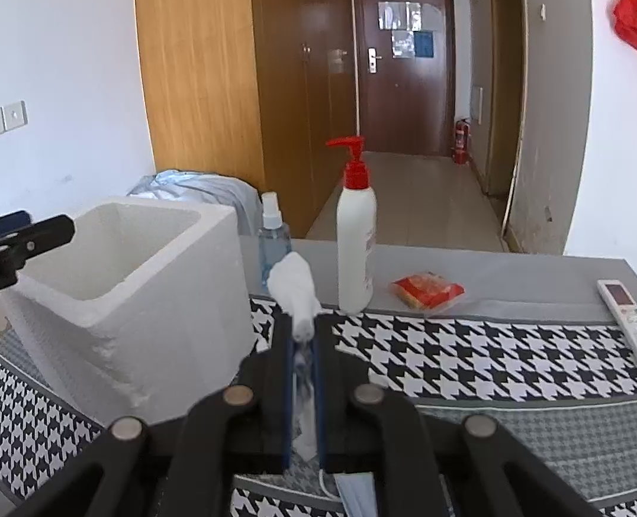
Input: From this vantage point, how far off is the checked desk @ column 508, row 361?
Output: 33.8 cm
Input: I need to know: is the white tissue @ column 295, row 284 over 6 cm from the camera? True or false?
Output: true
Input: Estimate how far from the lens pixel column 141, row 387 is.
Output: 21.3 cm
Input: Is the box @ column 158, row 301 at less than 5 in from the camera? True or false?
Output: false
